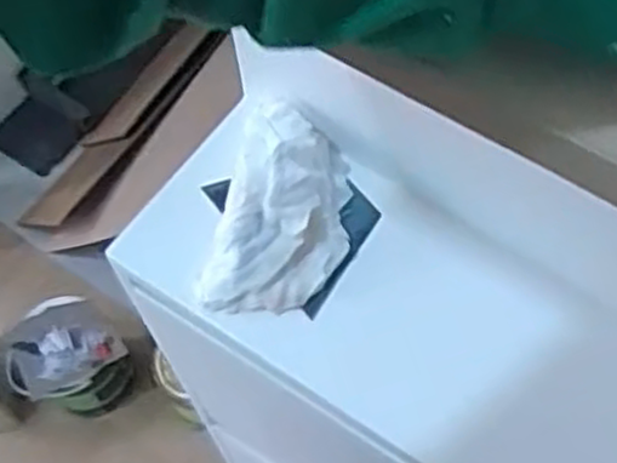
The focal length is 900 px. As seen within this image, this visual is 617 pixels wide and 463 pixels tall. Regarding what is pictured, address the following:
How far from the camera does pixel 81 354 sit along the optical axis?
1.631 metres

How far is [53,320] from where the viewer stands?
1.707 meters

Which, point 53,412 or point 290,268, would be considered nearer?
point 290,268

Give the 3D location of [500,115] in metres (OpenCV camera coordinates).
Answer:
(0.056, -0.034, 0.259)

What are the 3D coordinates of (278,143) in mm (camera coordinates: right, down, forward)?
(-23, -68, 695)

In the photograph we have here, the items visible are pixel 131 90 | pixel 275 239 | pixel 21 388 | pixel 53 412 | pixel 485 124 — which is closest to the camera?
pixel 485 124

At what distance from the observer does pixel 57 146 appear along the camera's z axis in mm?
2103

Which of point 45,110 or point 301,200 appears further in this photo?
point 45,110

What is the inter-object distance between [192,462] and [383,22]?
5.334 feet

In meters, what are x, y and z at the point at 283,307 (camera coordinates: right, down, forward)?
(-0.019, 0.057, 0.677)

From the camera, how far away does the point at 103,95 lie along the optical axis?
202.0 centimetres

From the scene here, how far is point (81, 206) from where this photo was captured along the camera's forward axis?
1884mm

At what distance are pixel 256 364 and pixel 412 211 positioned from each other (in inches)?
6.88

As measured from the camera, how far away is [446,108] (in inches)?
10.55

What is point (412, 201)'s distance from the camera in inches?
28.95

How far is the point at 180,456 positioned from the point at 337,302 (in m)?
1.155

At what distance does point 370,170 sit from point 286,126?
0.083m

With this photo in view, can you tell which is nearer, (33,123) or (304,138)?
(304,138)

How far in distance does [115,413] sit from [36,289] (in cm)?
32.7

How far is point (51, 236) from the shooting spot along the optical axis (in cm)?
189.9

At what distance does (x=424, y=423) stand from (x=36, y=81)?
153.2 centimetres

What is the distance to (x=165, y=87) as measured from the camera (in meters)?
1.909

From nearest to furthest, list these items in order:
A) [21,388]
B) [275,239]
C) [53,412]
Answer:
1. [275,239]
2. [21,388]
3. [53,412]
